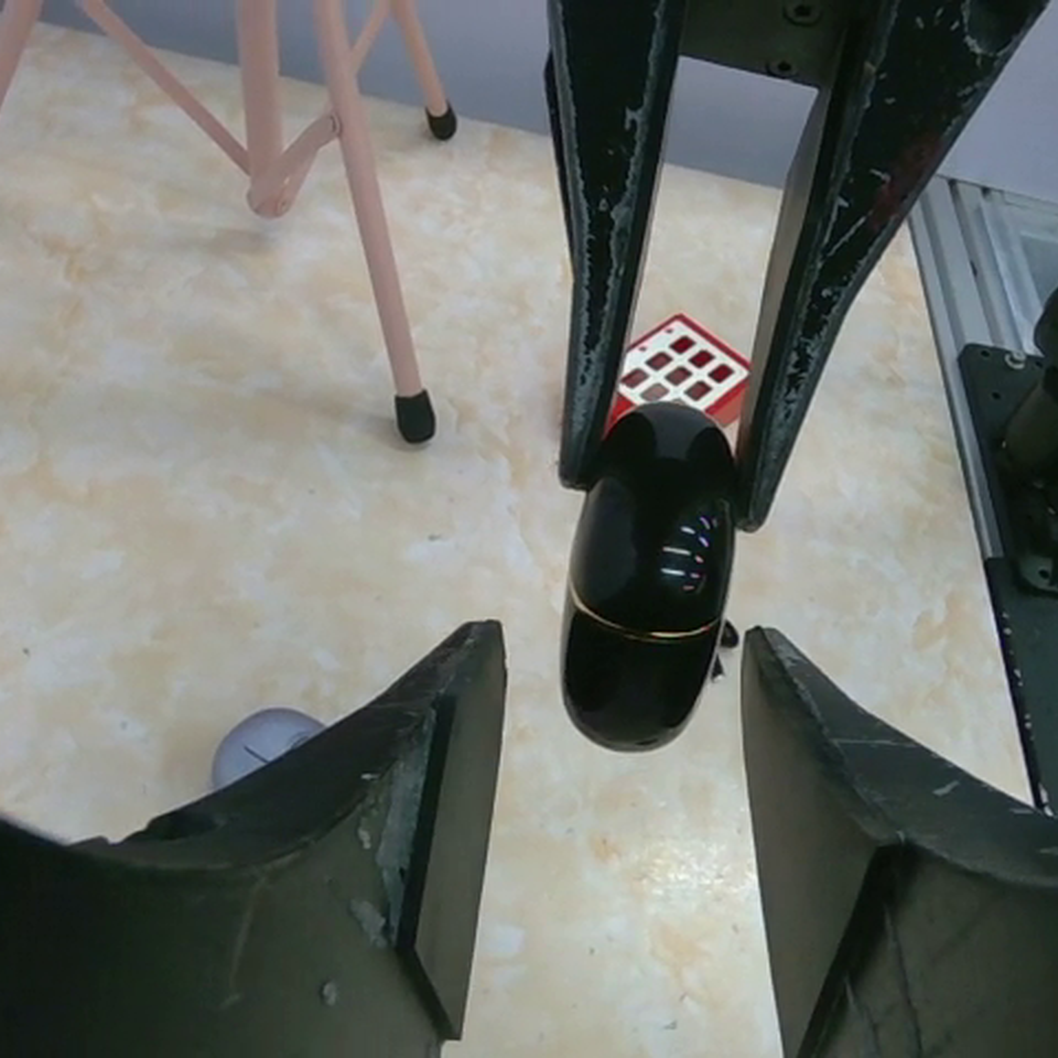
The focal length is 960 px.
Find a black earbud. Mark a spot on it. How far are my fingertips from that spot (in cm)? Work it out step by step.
Where the fingertips would meet: pixel (615, 653), depth ~ 14.9 cm
Black earbud: pixel (655, 538), depth ~ 12.8 cm
Forward = object depth - fingertip depth = 12.8 - 14.9 = -2.1 cm
Right of the fingertips ~ 0.5 cm
Down from the fingertips ~ -1.8 cm
Distance = sqrt(forward**2 + right**2 + down**2) = sqrt((-2.1)**2 + 0.5**2 + (-1.8)**2) = 2.8 cm
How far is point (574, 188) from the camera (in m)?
0.12
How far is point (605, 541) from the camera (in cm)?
12.9
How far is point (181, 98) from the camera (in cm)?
51.2
